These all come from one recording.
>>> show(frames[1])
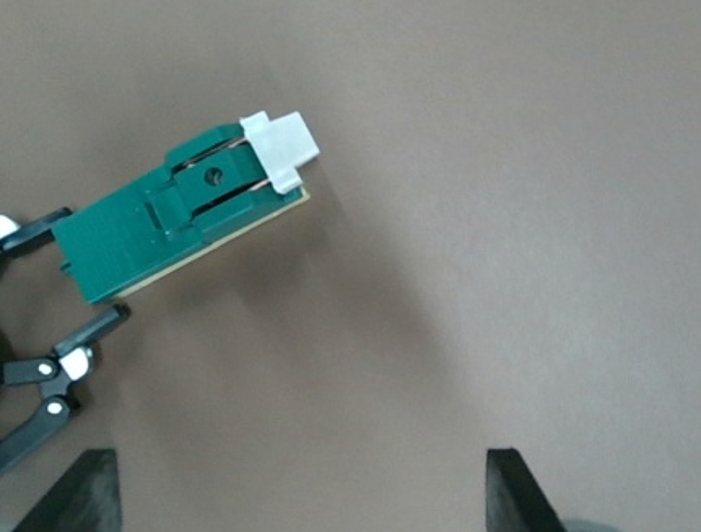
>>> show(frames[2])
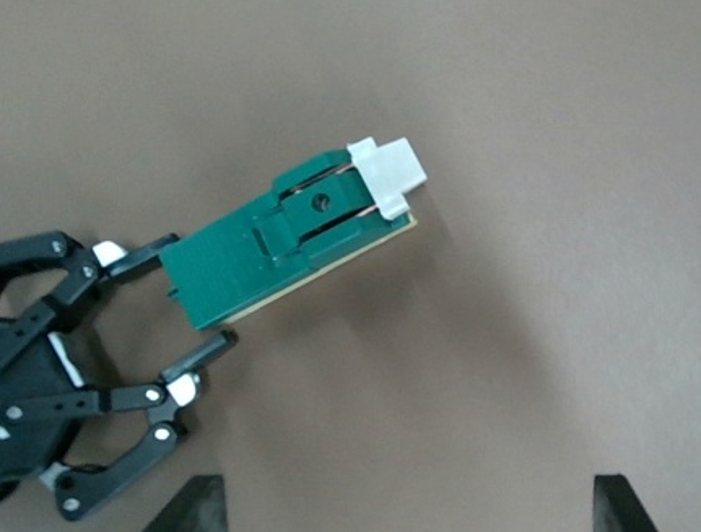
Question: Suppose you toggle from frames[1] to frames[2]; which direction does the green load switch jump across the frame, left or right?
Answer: right

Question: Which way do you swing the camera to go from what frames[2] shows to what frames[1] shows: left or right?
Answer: right

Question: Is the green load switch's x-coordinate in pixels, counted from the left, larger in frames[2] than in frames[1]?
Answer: yes

